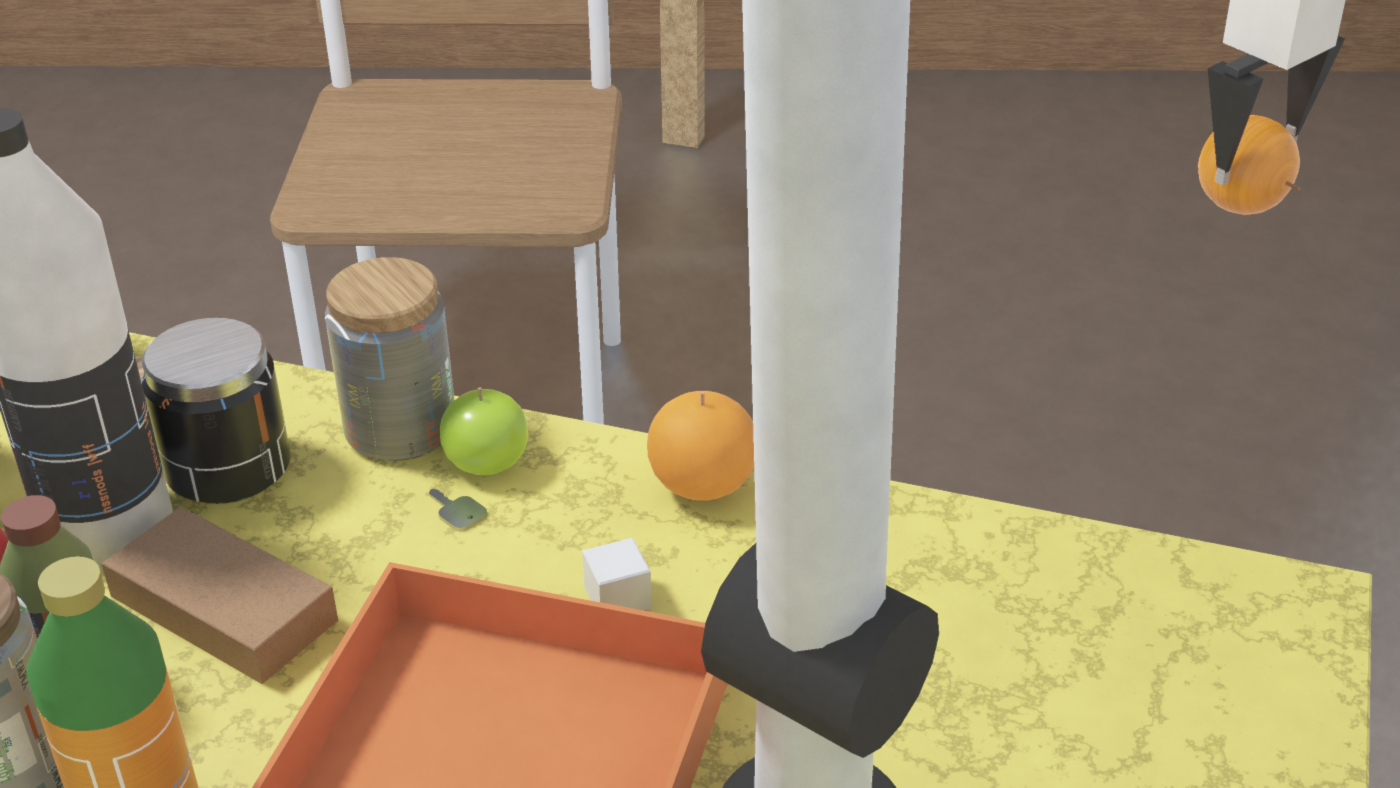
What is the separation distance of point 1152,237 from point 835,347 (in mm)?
2492

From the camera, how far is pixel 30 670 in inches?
35.72

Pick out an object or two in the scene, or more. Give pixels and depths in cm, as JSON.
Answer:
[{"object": "jar", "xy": [215, 410], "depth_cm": 116.8}]

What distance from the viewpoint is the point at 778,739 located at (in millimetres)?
889

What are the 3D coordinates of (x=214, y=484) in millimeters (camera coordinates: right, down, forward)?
(-333, 62, 1203)

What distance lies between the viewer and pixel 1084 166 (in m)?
3.283

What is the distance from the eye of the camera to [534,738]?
3.432 feet

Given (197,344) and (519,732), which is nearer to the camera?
(519,732)

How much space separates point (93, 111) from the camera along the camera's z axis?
3.470 metres

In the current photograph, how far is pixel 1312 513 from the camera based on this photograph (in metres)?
2.500

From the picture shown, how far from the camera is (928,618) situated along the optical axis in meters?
0.862

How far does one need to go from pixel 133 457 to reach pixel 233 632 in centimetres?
14.8

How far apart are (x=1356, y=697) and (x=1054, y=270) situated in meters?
1.980

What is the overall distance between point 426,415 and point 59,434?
250 millimetres

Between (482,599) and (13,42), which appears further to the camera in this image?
(13,42)

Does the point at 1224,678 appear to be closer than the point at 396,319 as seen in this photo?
Yes

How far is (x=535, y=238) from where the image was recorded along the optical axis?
2255mm

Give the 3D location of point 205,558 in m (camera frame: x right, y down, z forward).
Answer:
(-0.319, 0.106, 1.131)
